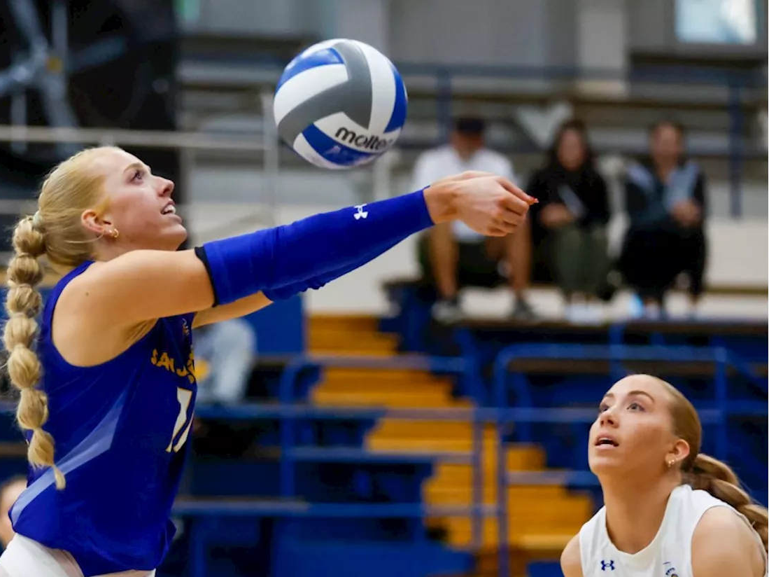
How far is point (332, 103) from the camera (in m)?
5.813
